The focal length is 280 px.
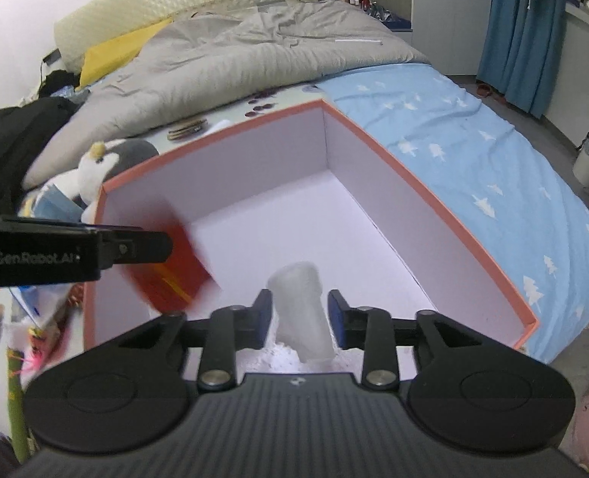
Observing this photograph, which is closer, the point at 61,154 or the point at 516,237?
the point at 516,237

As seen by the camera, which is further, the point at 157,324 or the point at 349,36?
the point at 349,36

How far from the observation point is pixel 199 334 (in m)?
0.085

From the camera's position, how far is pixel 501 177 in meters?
0.369

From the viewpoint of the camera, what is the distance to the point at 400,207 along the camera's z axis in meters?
0.263

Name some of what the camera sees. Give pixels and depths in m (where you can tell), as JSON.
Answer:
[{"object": "red packet", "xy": [169, 268]}, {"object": "grey duvet", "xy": [238, 51], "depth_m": 0.555}]

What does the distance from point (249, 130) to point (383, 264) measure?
0.226 metres

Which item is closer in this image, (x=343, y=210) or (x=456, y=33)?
(x=343, y=210)

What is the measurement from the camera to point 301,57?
572 millimetres

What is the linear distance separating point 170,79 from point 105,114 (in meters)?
0.202

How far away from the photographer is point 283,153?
1.207ft

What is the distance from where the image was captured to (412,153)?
0.419 m

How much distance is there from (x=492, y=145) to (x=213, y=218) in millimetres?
512

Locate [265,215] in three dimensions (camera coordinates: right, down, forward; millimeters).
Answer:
(-38, -32, 378)

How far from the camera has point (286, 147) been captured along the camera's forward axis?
0.363 metres

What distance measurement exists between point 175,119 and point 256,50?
0.821 feet

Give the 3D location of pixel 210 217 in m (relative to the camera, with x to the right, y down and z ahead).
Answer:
(-0.120, -0.030, 0.390)

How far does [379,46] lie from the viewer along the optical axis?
2.198 ft
